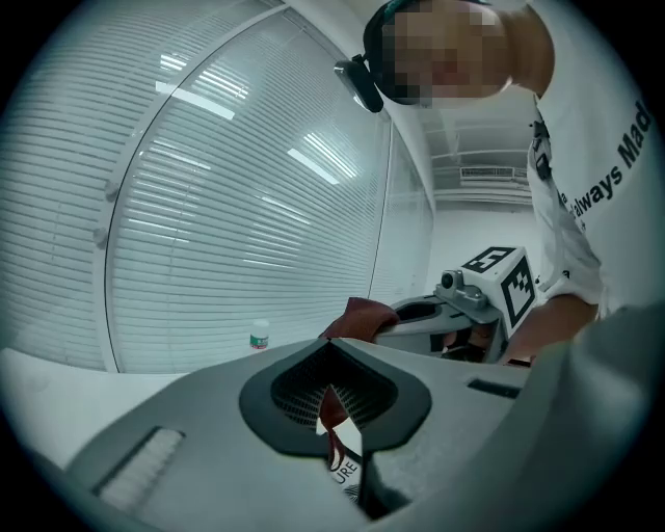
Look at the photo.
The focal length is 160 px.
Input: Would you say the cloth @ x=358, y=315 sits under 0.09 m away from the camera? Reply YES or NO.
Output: NO
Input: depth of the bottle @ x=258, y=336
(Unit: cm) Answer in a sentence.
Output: The bottle @ x=258, y=336 sits 29.5 cm from the camera.
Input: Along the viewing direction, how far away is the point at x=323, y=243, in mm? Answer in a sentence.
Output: The point at x=323, y=243 is at a depth of 629 mm.
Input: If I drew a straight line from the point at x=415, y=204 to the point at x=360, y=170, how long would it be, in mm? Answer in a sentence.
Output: The real-world distance between the point at x=415, y=204 and the point at x=360, y=170 is approximately 1046 mm.
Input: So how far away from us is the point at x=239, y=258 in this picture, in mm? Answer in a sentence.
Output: In camera coordinates, the point at x=239, y=258 has a depth of 397 mm.
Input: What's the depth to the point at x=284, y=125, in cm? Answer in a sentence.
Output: Relative to the camera, the point at x=284, y=125 sits at a depth of 40.9 cm.
